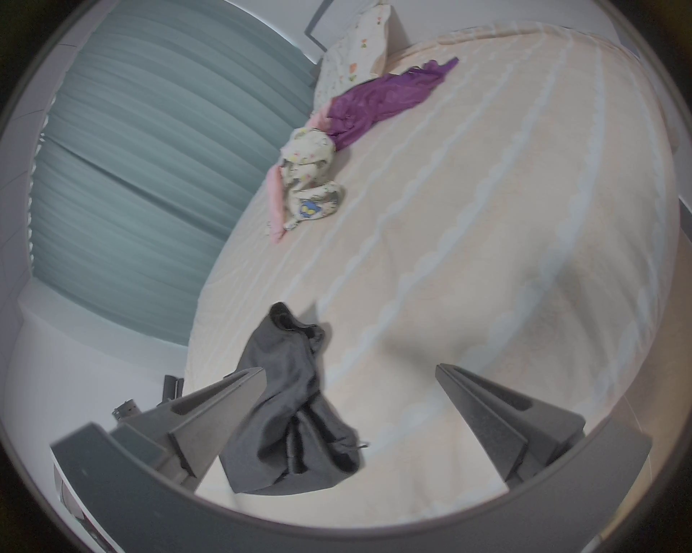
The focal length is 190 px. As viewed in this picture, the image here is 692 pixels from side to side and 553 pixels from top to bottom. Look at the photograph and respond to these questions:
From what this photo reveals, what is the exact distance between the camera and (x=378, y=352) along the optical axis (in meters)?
0.151

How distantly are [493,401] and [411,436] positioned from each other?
0.296ft

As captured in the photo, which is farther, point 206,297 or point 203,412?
point 206,297

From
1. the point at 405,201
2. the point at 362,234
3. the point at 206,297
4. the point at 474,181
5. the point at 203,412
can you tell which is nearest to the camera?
the point at 203,412

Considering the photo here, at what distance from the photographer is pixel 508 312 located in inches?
3.75

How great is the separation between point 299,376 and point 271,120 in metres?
1.664

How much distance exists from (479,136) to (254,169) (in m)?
1.587

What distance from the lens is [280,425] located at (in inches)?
6.52

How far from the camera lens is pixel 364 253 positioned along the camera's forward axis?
207 millimetres

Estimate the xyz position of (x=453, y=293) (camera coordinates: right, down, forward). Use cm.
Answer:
(8.0, 1.2, 12.6)

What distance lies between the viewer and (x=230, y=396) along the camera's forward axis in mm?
61

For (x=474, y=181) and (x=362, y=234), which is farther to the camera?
(x=362, y=234)

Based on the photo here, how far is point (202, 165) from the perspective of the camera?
106.8 cm

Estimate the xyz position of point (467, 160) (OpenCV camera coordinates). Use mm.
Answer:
(127, -122, 153)

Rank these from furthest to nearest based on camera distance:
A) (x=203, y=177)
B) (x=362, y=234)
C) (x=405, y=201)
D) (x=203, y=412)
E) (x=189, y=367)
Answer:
(x=203, y=177), (x=189, y=367), (x=362, y=234), (x=405, y=201), (x=203, y=412)

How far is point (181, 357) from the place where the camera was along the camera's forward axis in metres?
1.777

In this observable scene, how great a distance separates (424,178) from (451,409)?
21.8cm

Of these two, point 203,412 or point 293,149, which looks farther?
point 293,149

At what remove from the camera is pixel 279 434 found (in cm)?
16.1

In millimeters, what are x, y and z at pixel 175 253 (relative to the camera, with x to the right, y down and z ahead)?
(-1572, -214, 1344)

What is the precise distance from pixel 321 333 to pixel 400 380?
10.2cm

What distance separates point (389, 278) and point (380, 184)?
0.139 m

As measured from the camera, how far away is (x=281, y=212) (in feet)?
1.157
